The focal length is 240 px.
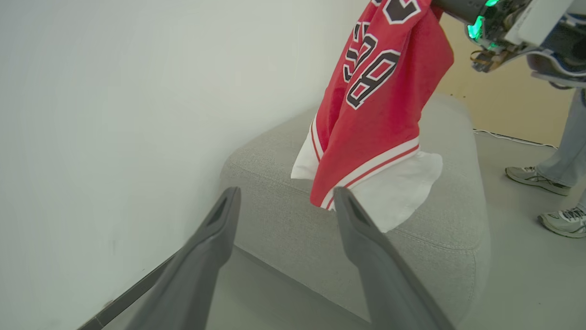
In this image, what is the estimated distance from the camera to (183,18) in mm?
436

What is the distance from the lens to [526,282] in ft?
2.075

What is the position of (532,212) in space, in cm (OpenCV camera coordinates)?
(94.8, 19.0, 89.6)

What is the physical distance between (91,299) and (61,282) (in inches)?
3.48

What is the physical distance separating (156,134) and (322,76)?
762 millimetres

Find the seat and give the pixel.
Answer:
(446, 220)

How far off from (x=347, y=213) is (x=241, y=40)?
0.606 metres

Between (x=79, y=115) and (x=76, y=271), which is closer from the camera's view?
(x=79, y=115)

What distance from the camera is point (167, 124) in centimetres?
48.5

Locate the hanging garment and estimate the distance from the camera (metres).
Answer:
[378, 115], 0.221 metres

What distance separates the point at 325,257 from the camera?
0.422 m

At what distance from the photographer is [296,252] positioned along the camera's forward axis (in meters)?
0.458

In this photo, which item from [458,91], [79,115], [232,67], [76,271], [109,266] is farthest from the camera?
[458,91]

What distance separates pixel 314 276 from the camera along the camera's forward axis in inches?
18.07

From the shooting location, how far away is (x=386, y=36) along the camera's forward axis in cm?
19.8

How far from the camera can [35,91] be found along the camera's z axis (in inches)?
11.72

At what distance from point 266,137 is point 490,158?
138.9 cm

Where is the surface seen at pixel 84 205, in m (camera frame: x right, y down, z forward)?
(-0.365, 0.071, 0.399)

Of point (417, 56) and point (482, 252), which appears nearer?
point (417, 56)
